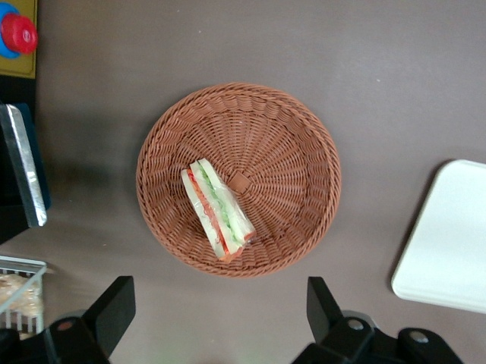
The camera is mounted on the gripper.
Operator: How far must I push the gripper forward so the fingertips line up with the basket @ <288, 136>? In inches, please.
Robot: approximately 11.7 in
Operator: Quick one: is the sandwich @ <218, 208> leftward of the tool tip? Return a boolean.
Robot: true
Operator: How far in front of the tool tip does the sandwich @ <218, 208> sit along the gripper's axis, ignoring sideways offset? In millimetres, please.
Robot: approximately 238 mm
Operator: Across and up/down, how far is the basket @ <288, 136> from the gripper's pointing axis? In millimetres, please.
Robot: 80 mm right, 78 mm up
